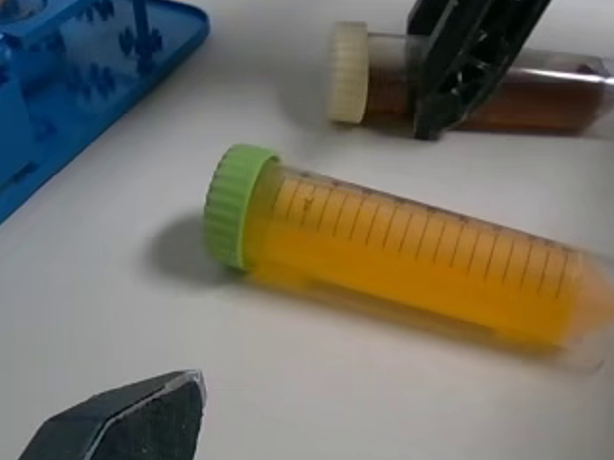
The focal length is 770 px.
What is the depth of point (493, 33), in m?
0.243
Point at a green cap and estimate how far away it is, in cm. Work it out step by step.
Location: (237, 174)
Opposite edges: (216, 258), (252, 146)
Apparent span = √((252 − 216)² + (258 − 146)²) = 118 px
Physical span ≈ 3.1 cm
Distance = focal length × physical span / apparent span = 770 × 3.1 / 118 = 20.2 cm
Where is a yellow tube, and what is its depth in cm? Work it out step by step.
Location: (307, 233)
Opposite edges: (208, 199), (612, 326)
Apparent span = √((612 − 208)² + (326 − 199)²) = 423 px
Physical span ≈ 11.0 cm
Distance = focal length × physical span / apparent span = 770 × 11.0 / 423 = 20.0 cm
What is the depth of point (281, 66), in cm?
30.0
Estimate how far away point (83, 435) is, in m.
0.071
